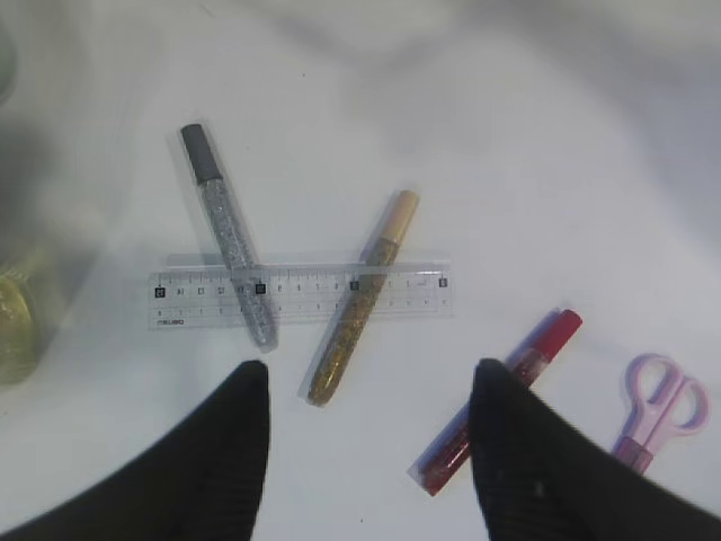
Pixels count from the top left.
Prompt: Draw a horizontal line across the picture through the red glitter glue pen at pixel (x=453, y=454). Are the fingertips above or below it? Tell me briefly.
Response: The fingertips appear above the red glitter glue pen at pixel (x=453, y=454) in the picture.

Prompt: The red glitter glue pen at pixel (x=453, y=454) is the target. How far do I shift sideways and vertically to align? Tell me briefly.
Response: About 46 mm to the right and 136 mm down.

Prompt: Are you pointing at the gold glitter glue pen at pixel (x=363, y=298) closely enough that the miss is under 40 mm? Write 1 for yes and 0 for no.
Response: 0

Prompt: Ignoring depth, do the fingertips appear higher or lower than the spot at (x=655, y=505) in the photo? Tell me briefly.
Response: In the photo, the fingertips appear higher than the spot at (x=655, y=505).

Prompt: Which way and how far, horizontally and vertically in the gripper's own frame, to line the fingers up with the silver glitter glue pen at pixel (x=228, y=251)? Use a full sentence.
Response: Move the gripper 76 mm to the left and 35 mm down.

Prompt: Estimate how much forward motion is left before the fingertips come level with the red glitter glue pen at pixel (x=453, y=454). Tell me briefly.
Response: About 139 mm, forward only.

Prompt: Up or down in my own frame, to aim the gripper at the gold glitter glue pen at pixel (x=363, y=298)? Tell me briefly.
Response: It's down.

